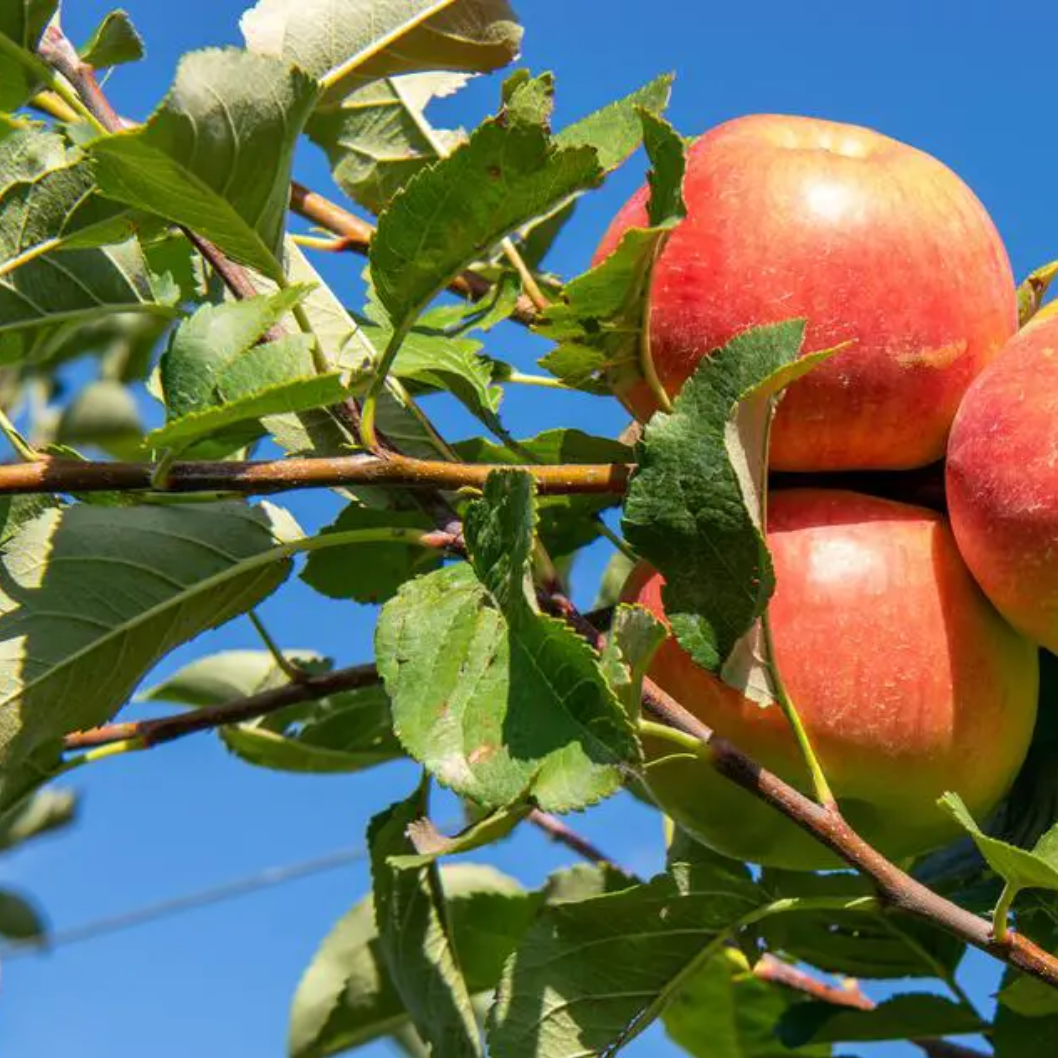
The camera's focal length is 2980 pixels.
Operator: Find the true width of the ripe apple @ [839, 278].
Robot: Something like 7.8 centimetres.
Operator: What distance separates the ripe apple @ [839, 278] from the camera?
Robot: The camera is 60.0 centimetres from the ripe apple @ [839, 278].
